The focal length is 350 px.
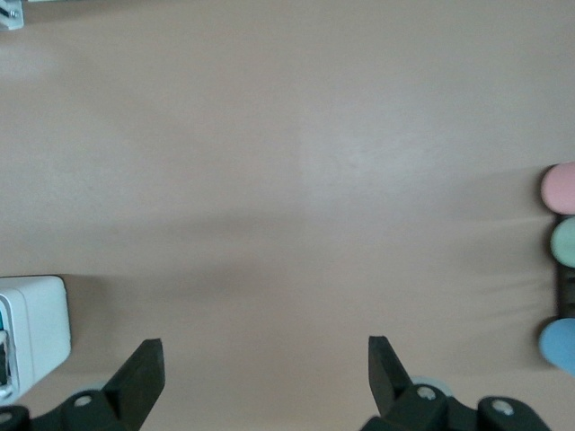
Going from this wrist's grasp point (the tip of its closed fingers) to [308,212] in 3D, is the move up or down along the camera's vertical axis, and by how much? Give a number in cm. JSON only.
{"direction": "up", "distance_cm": 6.7}

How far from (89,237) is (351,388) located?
485 mm

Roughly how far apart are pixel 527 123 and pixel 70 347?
31.23 inches

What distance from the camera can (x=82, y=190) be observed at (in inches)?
21.46

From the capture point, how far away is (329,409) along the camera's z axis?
1.843 feet

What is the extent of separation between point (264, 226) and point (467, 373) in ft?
1.306

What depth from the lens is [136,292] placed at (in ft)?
1.829

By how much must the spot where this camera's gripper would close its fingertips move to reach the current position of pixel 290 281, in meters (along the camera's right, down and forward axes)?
(0.012, 0.042, 0.385)

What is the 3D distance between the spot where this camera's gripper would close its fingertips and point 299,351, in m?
0.423

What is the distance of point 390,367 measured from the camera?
0.395 ft

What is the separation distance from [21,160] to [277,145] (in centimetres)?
40.6

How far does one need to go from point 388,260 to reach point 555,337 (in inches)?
10.10

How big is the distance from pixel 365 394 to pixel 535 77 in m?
0.550

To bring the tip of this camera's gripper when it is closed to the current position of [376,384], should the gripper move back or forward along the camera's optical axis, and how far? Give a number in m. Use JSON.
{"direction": "back", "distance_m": 0.030}

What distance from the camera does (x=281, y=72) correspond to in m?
0.518

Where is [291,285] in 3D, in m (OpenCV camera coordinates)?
(0.003, 0.109, 0.549)

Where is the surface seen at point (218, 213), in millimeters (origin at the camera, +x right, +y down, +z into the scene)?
(-111, -6, 543)

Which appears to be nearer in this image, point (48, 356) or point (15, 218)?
point (48, 356)

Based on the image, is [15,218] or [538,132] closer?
[538,132]

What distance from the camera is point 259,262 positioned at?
548 mm

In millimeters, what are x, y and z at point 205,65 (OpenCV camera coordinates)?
(-127, -229, 521)

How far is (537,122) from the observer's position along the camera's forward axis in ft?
1.678

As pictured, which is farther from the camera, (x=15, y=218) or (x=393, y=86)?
(x=15, y=218)

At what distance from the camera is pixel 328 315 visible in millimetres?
549

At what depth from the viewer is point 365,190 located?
531mm
